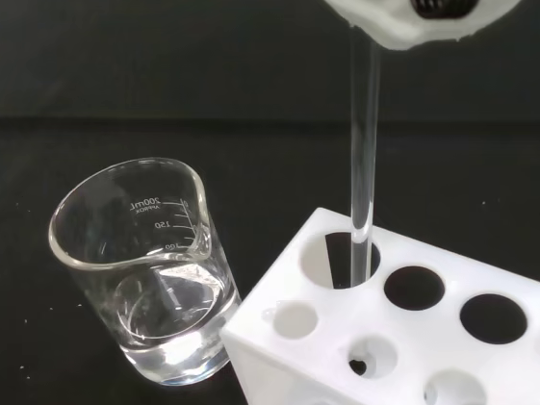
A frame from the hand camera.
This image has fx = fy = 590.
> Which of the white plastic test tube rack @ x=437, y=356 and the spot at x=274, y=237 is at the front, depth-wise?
Pretty sure it's the white plastic test tube rack @ x=437, y=356.
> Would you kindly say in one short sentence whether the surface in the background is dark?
Yes, the background surface is dark.
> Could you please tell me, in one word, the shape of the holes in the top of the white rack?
Round
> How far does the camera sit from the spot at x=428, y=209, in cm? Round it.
35 cm from the camera.
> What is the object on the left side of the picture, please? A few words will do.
A clear glass beaker
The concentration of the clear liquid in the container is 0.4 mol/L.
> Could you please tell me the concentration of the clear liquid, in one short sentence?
The concentration of the clear liquid is 0.4 mol/L.
